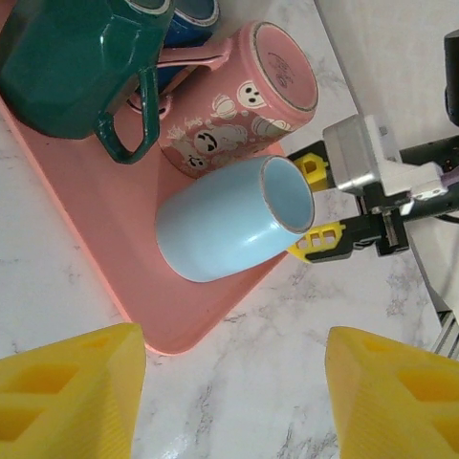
Question: Which side of the fingers is the dark green mug at (73,57) on, and how far over?
A) right: 9.1 cm B) left: 9.1 cm
Answer: B

Question: What's the z-distance of the pink face-printed mug at (244,105) from the camera?
A) 18.1 cm B) 26.6 cm C) 8.4 cm D) 12.4 cm
Answer: B

Question: How far does the TCP still need to travel forward to reach the level of the blue mug at (226,225)?
A) 21.6 cm B) 10.9 cm C) 15.4 cm D) 7.8 cm
Answer: C

Question: How far vertically does the pink face-printed mug at (244,105) sit from the gripper's forward line, in the gripper's own frame?
Answer: up: 1.7 cm

Question: How far must you still advance to be level with the dark green mug at (73,57)?
A) 27.5 cm B) 15.2 cm C) 8.4 cm
Answer: B

Question: Robot, how far up or down in your own frame do you need to shift to line up with the dark green mug at (73,57)?
A) down: 5.4 cm B) up: 5.4 cm
Answer: B

